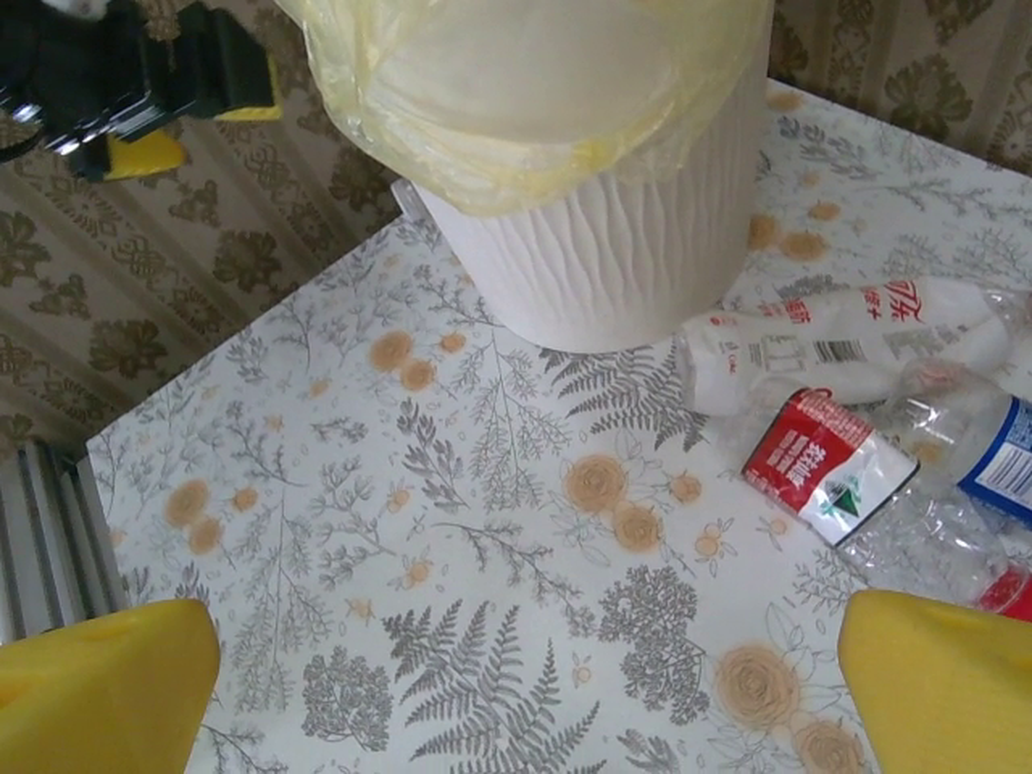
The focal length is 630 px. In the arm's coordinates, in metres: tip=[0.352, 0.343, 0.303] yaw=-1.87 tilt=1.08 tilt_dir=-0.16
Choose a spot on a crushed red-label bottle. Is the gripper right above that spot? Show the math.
Crushed red-label bottle: pixel (823, 463)
Spot straight below the gripper: (673, 772)
Offset right in the picture ≈ 0.099 m
Offset up in the picture ≈ 0.125 m
Picture right, in the arm's axes = (cos(yaw), sin(yaw)) = (cos(-1.87), sin(-1.87)) = (-0.295, -0.956)
Picture up, in the arm's axes = (-sin(yaw), cos(yaw)) = (0.956, -0.295)
Move = offset right × picture right + offset up × picture up = 0.099 × (-0.295, -0.956) + 0.125 × (0.956, -0.295) = (0.090, -0.132) m
Goal = tip + move = (0.352, 0.343) + (0.090, -0.132) = (0.442, 0.211) m
Distance to move = √(0.090² + (-0.132)²) = 0.160 m
Lined up (within 0.02 m)? 0.160 ≥ 0.02, so no
